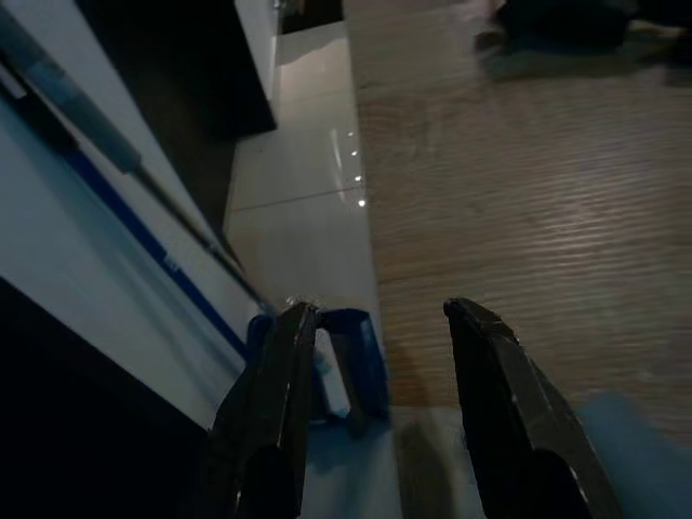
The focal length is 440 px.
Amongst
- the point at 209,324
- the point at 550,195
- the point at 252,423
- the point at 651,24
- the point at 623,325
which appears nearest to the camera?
the point at 252,423

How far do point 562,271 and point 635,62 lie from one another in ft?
0.427

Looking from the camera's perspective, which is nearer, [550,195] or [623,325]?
[623,325]

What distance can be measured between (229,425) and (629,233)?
13.9cm

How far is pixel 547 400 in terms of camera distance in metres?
0.073

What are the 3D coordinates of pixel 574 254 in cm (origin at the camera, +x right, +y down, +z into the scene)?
(7.3, -0.1, 14.4)

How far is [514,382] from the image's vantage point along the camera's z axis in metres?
0.075

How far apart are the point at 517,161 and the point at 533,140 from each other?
0.015 m

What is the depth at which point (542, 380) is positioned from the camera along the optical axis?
0.076 meters

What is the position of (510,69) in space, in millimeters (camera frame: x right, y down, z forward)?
(78, -91, 216)

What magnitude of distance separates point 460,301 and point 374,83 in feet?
0.528

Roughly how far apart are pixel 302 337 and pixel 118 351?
482mm

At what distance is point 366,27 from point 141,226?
16.25 inches

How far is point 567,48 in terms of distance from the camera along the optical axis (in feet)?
0.724

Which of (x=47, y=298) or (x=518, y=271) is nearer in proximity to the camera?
(x=518, y=271)

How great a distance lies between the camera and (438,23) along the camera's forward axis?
0.836 feet

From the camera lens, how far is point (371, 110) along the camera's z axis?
21.7cm

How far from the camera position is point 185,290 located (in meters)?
0.656

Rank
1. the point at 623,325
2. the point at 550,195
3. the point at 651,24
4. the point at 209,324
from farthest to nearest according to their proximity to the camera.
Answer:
1. the point at 209,324
2. the point at 651,24
3. the point at 550,195
4. the point at 623,325

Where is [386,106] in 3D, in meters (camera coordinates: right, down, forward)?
(0.018, -0.073, 0.215)

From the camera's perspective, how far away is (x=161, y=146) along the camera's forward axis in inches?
27.91

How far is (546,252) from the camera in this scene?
14.7 cm

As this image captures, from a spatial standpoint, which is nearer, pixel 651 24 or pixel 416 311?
pixel 416 311
